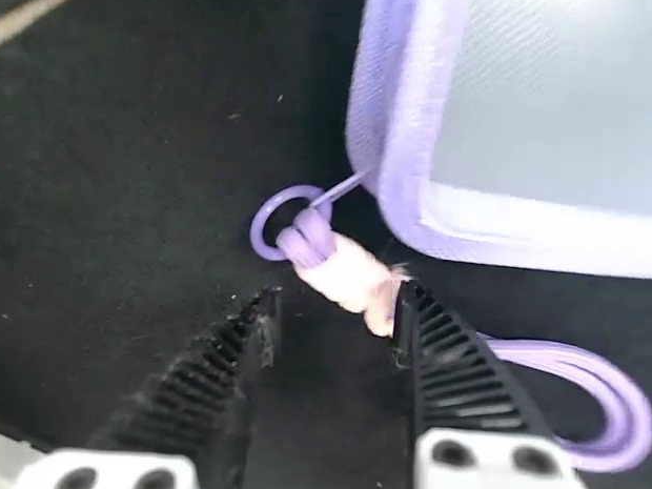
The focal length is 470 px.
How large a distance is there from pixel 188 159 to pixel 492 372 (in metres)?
0.090

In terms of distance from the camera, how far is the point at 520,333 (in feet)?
0.472

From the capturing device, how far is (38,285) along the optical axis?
0.143 m

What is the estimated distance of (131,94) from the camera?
0.119 metres

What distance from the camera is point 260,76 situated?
117 millimetres

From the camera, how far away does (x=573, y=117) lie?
0.378 ft

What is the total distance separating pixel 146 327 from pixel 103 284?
0.018 m

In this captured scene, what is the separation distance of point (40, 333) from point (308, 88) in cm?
11.3

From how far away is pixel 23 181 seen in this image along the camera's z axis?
0.130 m

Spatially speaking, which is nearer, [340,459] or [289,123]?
[289,123]

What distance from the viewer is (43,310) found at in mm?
146

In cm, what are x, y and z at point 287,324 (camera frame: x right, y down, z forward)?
(-1.2, 2.5, 14.7)

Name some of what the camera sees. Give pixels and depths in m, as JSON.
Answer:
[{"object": "pink tag", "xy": [342, 268], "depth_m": 0.133}]

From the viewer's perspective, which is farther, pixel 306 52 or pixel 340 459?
pixel 340 459

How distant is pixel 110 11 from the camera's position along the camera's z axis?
11.2 centimetres

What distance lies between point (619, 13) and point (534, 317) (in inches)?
3.22

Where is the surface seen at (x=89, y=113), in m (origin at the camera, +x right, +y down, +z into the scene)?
(-0.060, -0.033, 0.122)

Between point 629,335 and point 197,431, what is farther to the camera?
point 629,335
